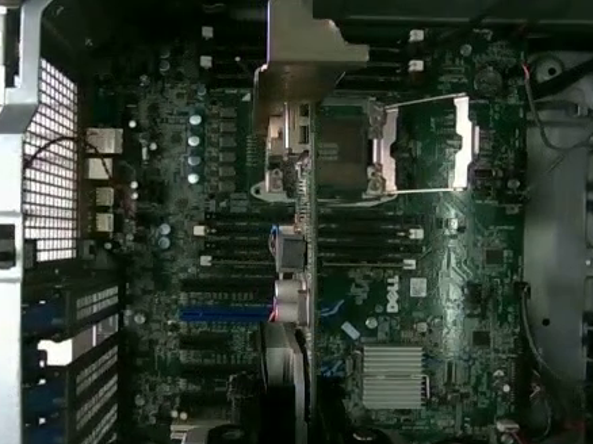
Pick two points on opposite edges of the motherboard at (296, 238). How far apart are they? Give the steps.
True size ≈ 29.9 cm
Edge pixels: (98, 238), (521, 238)
Size in pixels = 521 − 98 = 423 px
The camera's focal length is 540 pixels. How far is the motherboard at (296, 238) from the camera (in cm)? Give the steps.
Distance = focal length × true size ÷ size in pixels = 540 × 29.9 ÷ 423 = 38.2 cm
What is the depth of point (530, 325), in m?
0.390
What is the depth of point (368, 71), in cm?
37.5
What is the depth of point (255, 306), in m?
0.379
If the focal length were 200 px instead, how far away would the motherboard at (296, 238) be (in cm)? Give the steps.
Distance = focal length × true size ÷ size in pixels = 200 × 29.9 ÷ 423 = 14.1 cm
